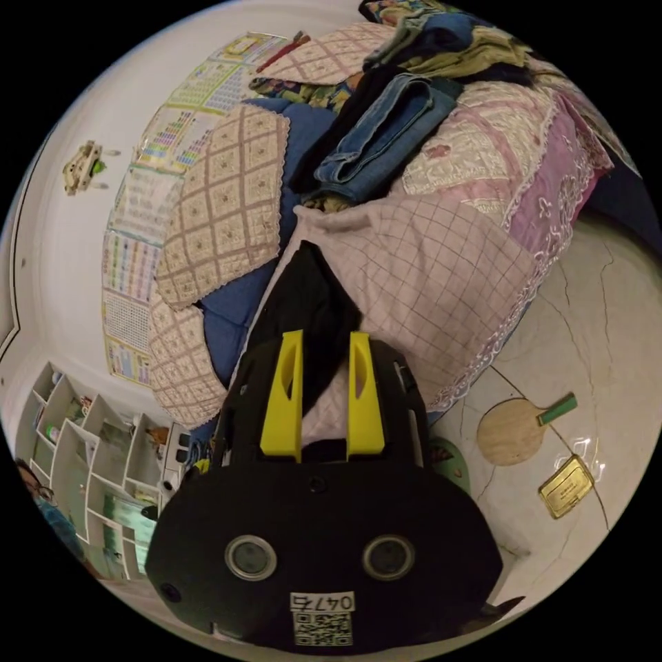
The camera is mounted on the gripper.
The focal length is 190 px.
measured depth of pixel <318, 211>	33.1 cm.
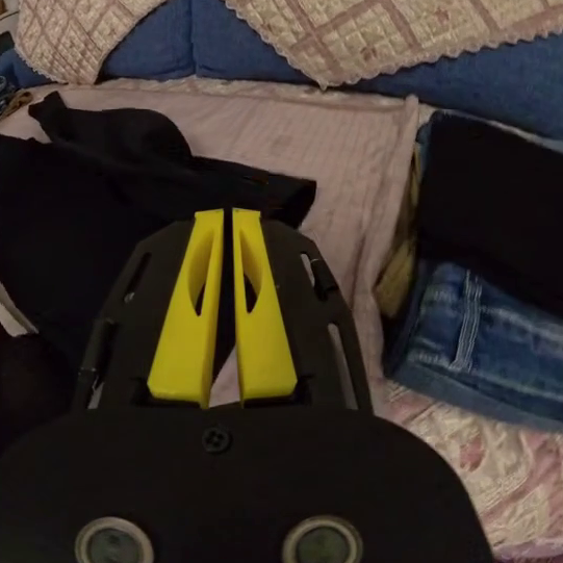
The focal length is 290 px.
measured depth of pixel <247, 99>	55.3 cm.
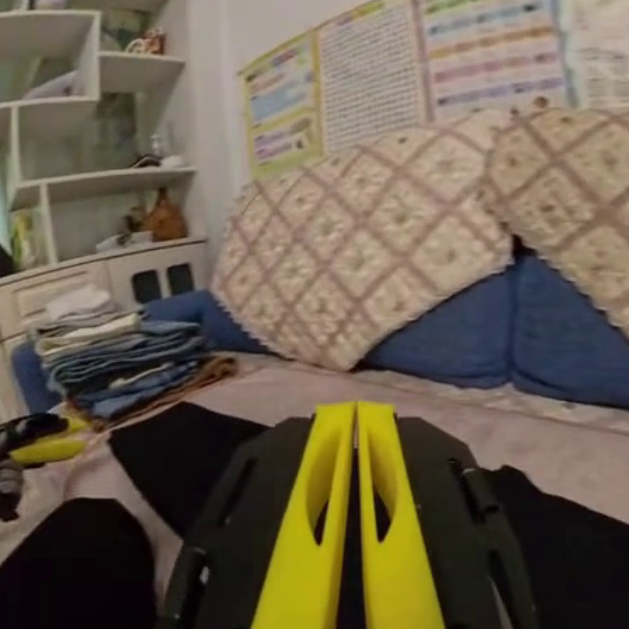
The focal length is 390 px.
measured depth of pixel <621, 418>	54.6 cm.
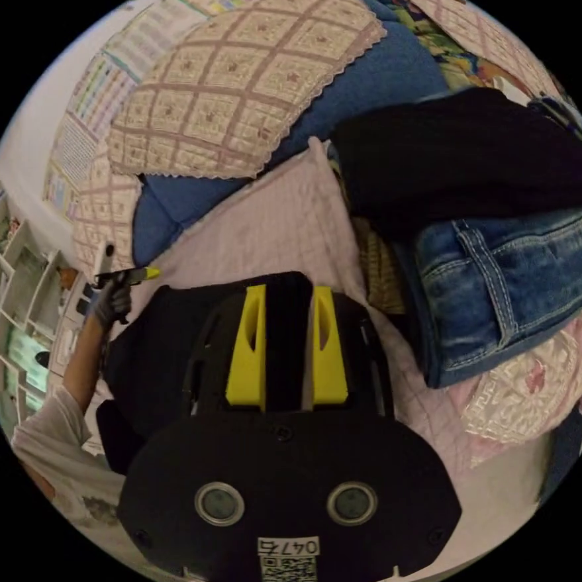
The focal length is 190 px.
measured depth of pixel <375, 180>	9.2 cm.
